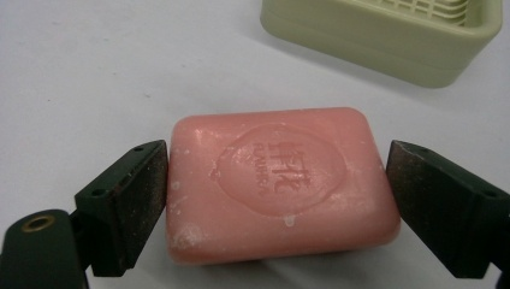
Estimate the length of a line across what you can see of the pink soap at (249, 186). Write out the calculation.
Real size ≈ 6.6 cm
Opposite edges: (168, 191), (385, 179)
Apparent size = sqrt((385 - 168)^2 + (191 - 179)^2) = 217 px
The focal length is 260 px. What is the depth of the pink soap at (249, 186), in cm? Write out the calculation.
Distance = focal length * real size / apparent size = 260 * 6.6 / 217 = 7.9 cm
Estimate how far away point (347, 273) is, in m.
0.099
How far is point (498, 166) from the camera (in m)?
0.124
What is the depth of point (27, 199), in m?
0.109
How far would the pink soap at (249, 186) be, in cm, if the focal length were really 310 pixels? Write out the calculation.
Distance = focal length * real size / apparent size = 310 * 6.6 / 217 = 9.4 cm
